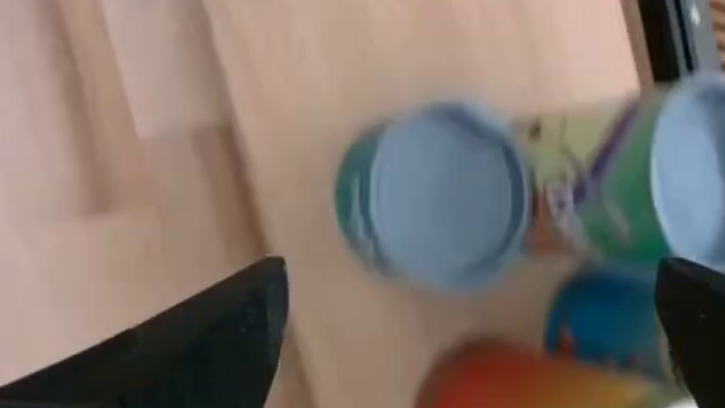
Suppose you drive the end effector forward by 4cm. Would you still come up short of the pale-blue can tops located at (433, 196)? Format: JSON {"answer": true}
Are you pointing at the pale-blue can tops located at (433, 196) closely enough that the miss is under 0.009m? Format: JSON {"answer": false}
